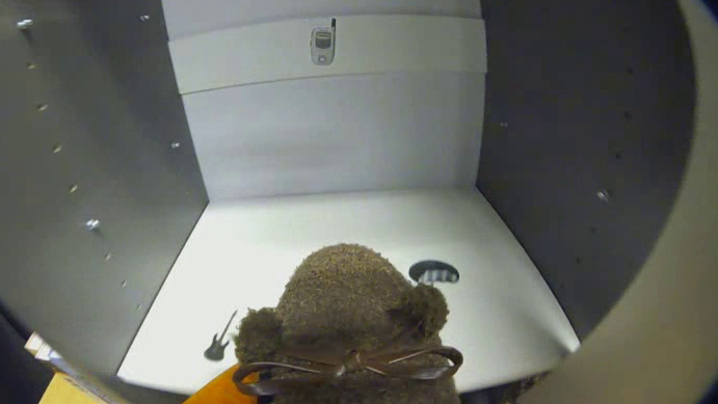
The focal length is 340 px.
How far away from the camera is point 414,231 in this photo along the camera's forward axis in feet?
1.119

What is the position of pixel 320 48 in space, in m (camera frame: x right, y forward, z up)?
(-0.031, 0.314, 0.180)

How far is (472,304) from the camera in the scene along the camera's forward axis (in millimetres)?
248

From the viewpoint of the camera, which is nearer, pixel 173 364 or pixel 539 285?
pixel 173 364

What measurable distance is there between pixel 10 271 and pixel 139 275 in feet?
0.436

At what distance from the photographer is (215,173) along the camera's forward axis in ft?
1.268

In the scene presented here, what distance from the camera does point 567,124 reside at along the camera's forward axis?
0.222 metres

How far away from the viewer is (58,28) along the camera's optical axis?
123 millimetres

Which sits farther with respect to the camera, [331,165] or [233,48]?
[331,165]

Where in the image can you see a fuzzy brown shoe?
[349,322]

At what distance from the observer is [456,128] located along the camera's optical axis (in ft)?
1.239

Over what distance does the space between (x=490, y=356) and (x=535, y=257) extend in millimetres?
123

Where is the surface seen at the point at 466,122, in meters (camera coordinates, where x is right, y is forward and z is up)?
(0.128, 0.374, 0.105)

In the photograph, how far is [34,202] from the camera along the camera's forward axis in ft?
0.394

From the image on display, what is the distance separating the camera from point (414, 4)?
29.5cm

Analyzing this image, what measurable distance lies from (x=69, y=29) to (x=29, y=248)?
167 mm

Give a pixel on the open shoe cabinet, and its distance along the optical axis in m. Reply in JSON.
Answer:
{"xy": [328, 125], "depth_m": 0.364}

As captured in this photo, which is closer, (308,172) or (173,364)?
(173,364)

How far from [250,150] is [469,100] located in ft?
0.849
